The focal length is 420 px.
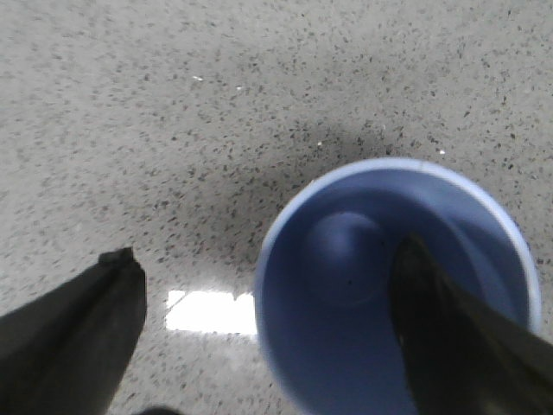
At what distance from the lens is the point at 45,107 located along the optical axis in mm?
241

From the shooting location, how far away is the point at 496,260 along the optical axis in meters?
0.129

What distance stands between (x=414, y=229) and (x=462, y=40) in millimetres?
119

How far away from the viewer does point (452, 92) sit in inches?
9.01

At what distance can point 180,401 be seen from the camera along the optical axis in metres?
0.223

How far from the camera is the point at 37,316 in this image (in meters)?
0.075

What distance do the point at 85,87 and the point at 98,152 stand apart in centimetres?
3.8

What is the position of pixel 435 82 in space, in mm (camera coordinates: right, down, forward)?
(85, -57, 230)

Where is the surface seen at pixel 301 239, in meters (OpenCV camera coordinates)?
(0.013, 0.027, 0.225)

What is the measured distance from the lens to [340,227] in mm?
225

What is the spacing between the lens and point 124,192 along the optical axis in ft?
0.769

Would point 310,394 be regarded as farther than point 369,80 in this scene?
No

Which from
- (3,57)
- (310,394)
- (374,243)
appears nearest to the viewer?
(310,394)

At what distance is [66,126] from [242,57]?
106mm

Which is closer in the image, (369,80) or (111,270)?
(111,270)

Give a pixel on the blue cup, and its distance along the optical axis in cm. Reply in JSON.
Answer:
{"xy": [372, 286], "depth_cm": 22.2}

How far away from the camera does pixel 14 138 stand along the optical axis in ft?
0.789

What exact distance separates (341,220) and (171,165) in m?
0.098
